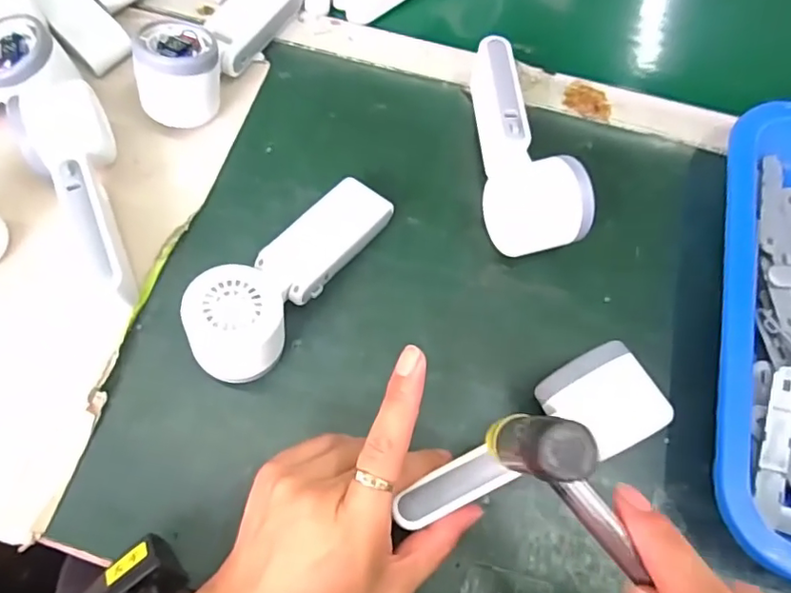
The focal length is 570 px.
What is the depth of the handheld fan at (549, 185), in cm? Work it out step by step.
Edge pixels: (496, 35), (544, 251)
Real size: about 15.4 cm
Size in the image = sqrt((544 - 496)^2 + (251 - 35)^2) = 221 px
Depth = focal length * real size / size in the image = 570 * 15.4 / 221 = 39.7 cm
